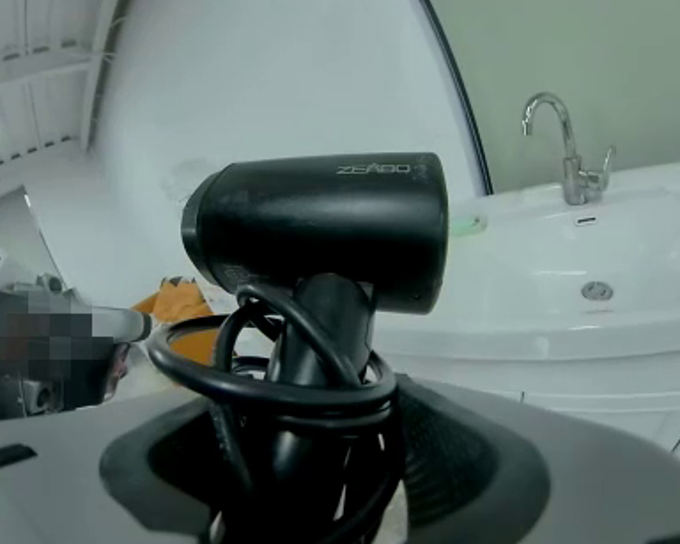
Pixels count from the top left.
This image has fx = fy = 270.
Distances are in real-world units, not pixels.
[INFO] distance from pixel x=238, y=108 to pixel x=503, y=162: 102.4 cm.
[INFO] pixel x=158, y=38 vs pixel x=151, y=119 farther: Pixel x=151, y=119.
[INFO] depth to pixel x=238, y=108: 94.8 cm.
